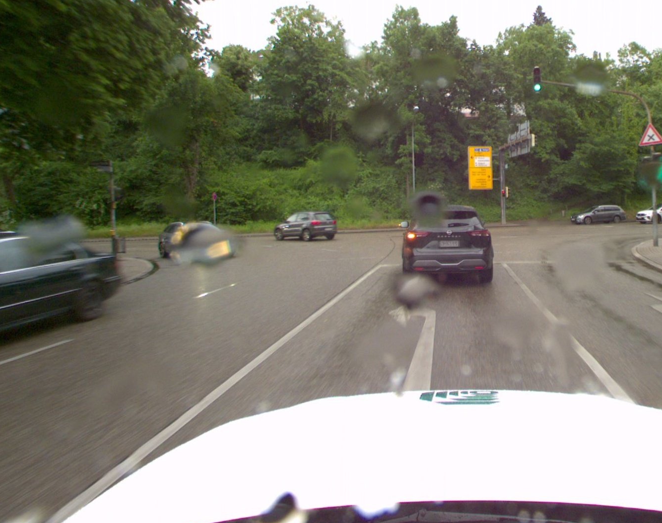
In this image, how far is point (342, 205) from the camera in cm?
4284

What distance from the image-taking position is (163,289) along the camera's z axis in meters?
12.6

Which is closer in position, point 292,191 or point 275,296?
point 275,296

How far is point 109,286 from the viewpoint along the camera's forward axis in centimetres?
940

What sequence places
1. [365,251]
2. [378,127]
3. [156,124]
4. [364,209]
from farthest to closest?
[378,127] > [364,209] > [156,124] > [365,251]

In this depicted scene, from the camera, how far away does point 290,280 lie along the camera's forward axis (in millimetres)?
12225

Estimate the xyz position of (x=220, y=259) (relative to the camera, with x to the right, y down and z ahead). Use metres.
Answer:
(-3.94, -0.15, 20.08)

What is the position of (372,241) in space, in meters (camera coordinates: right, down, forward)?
(2.31, -1.06, 25.94)

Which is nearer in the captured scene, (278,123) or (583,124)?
(583,124)

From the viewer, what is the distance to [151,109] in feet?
41.3

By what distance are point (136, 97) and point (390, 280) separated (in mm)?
7275

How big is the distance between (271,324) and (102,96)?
6676 mm

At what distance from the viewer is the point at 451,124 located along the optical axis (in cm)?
4747

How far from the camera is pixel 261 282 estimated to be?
1213 cm

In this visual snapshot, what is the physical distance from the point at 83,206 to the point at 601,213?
41.9 meters

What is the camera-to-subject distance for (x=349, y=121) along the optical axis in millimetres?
49239

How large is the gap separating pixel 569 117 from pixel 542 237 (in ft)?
83.8

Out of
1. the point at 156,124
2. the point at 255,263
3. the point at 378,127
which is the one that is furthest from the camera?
the point at 378,127

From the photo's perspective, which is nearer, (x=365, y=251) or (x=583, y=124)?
(x=365, y=251)

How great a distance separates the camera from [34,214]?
4806 cm

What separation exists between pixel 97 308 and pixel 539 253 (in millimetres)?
11741

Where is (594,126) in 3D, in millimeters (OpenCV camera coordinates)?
(24154, -12146, 39342)

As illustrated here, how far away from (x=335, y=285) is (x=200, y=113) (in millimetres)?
36629
